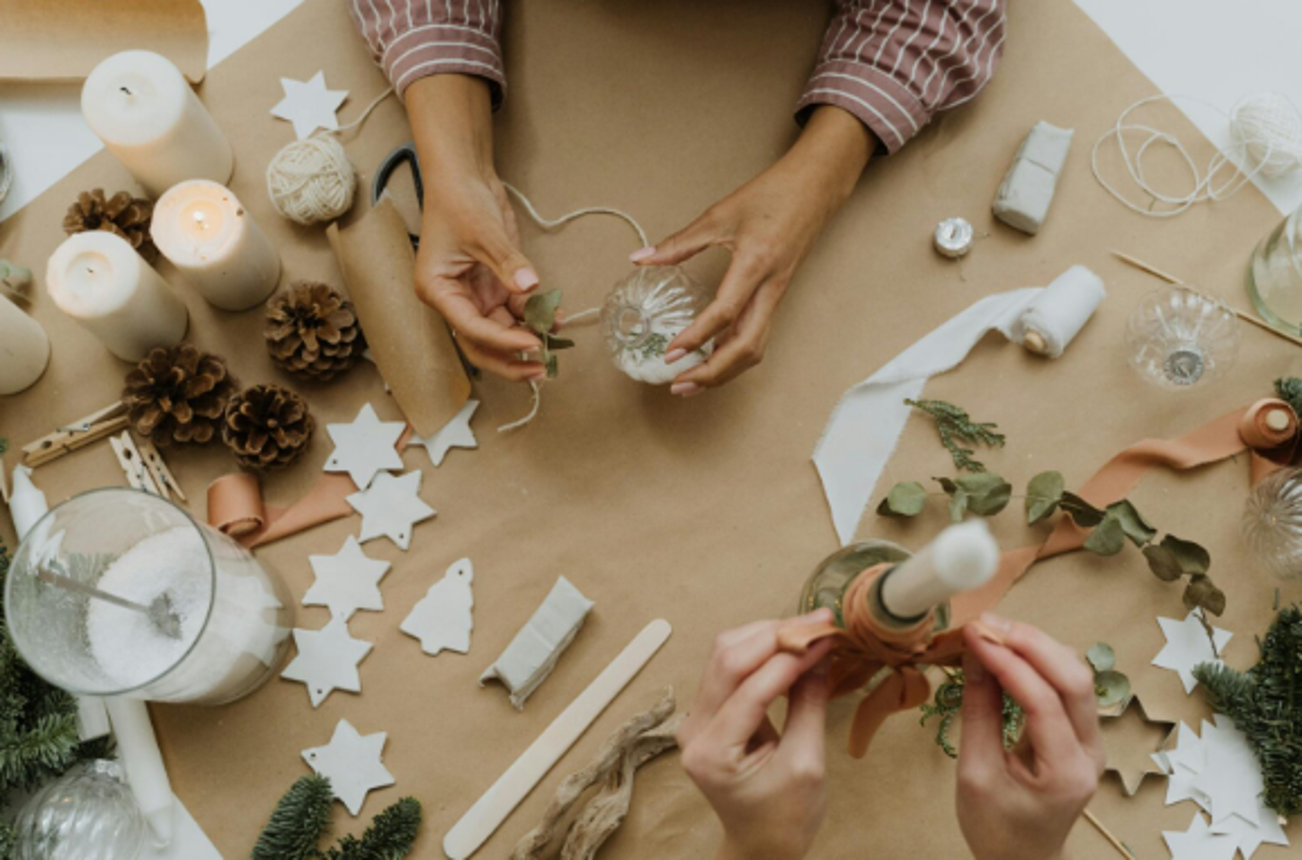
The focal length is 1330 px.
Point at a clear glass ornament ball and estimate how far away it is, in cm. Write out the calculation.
Pixel: (652, 323)
Endpoints: (636, 379), (667, 266)
Span in the image = sqrt((667 - 636)**2 + (379 - 266)**2) = 117 px
Actual span ~ 6.5 cm
Depth = focal length * actual span / span in the image = 1330 * 6.5 / 117 = 73.9 cm
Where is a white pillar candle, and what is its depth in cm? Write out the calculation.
Pixel: (154, 122)
Endpoints: (95, 68), (224, 181)
Span in the image = sqrt((224 - 95)**2 + (181 - 68)**2) = 171 px
Actual span ~ 9.5 cm
Depth = focal length * actual span / span in the image = 1330 * 9.5 / 171 = 73.9 cm
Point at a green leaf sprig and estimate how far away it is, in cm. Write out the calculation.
Pixel: (1084, 516)
Endpoints: (895, 485), (1224, 593)
Span in the image = sqrt((1224 - 895)**2 + (593 - 485)**2) = 346 px
Actual span ~ 19.2 cm
Depth = focal length * actual span / span in the image = 1330 * 19.2 / 346 = 73.8 cm
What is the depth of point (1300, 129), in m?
0.796
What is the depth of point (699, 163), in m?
0.808
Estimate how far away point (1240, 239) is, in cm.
79.8
